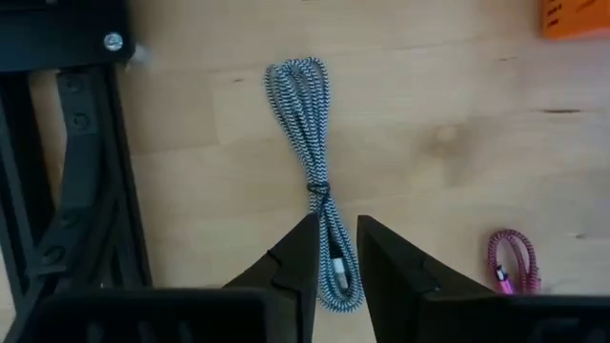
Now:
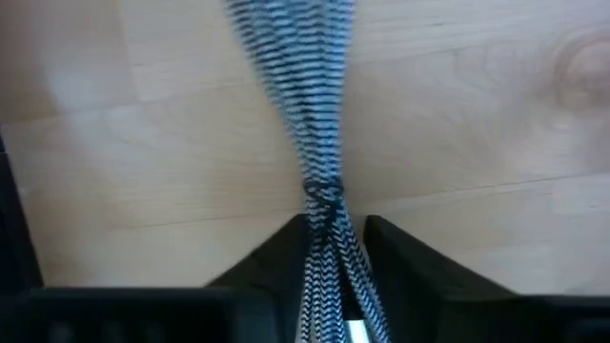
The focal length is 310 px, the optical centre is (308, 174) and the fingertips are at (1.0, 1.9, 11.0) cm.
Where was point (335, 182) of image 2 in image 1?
[326, 184]
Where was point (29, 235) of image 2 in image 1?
[142, 221]
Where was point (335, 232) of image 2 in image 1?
[326, 210]
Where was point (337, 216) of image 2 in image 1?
[327, 201]
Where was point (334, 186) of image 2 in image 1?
[325, 186]
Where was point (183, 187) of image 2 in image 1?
[237, 193]
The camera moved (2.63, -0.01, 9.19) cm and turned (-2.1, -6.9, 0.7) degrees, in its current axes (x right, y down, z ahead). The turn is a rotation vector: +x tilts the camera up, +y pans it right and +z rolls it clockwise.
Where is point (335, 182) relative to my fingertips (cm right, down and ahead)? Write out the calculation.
In image 1: (326, 184)
Lens distortion: small
With the camera's turn undone = (326, 184) rotated by (2.1, 6.9, -0.7) degrees = (364, 172)
Shift in x = 364 - 335 = 29 px
Pixels from centre = 364 - 308 = 56 px
Depth = (focal length · move right - pixels from centre · move ahead) / shift = (310 · 2.63 - 56 · 9.19) / 29 = (815.3 - 514.64) / 29 = 300.66 / 29 = 10.4 cm
Right of the camera = (x - centre x) · depth / focal length = (335 - 308) · 10.4 / 310 = 0.9 cm
Down from the camera = (y - centre y) · depth / focal length = (182 - 174) · 10.4 / 310 = 0.3 cm
Offset = (right, down, depth) - fingertips = (0.9, 0.3, 10.4) - (1.0, 1.9, 11.0) = (-0.1, -1.6, -0.6) cm
Would closing now pinch that exact spot? maybe
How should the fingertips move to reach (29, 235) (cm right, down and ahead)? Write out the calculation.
In image 1: (142, 221)
Lens distortion: small
With the camera's turn undone = (142, 221) rotated by (2.1, 6.9, -0.7) degrees = (188, 209)
Shift in x = 188 - 29 = 159 px
Pixels from centre = 188 - 308 = -120 px
Depth = (focal length · move right - pixels from centre · move ahead) / shift = (310 · 2.63 - (-120) · 9.19) / 159 = (815.3 - (-1102.8)) / 159 = 1918.1 / 159 = 12.1 cm
Right of the camera ≈ -11.1 cm
Down from the camera ≈ 2.4 cm
Offset = (right, down, depth) - fingertips = (-11.1, 2.4, 12.1) - (1.0, 1.9, 11.0) = (-12.1, 0.5, 1.1) cm
Would closing now pinch that exact spot? no
